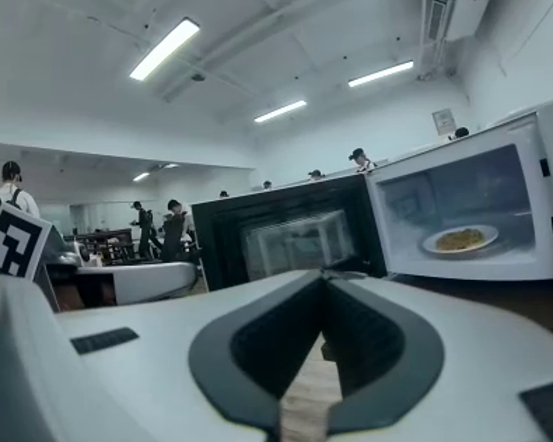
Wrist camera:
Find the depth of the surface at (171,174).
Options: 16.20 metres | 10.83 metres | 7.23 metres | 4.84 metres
4.84 metres

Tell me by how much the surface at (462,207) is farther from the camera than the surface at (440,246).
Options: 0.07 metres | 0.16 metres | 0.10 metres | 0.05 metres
0.10 metres

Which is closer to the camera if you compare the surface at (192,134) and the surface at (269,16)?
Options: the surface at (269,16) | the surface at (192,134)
the surface at (269,16)

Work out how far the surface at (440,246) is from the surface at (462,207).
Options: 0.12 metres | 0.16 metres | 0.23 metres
0.23 metres

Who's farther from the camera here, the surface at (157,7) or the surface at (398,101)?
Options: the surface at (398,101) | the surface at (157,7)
the surface at (398,101)

